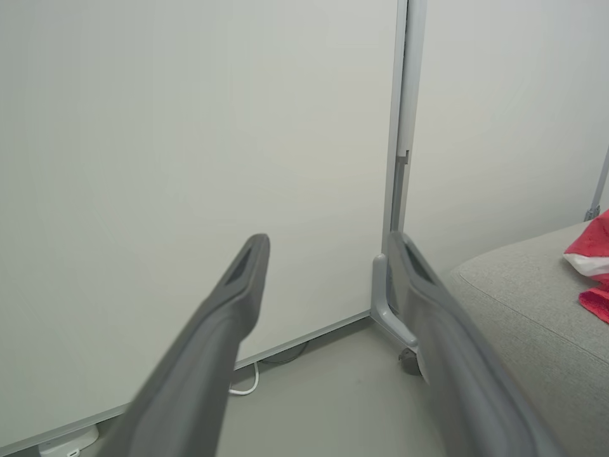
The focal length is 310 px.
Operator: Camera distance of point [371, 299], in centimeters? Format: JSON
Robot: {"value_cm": 82.7}
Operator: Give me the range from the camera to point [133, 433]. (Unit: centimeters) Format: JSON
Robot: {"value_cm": 5.4}
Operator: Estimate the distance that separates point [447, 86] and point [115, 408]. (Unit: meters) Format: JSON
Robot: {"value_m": 0.973}
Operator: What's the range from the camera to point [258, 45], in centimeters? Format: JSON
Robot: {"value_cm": 50.8}
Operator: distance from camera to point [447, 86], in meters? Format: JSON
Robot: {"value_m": 0.695}
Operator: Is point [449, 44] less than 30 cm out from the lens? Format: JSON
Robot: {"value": false}
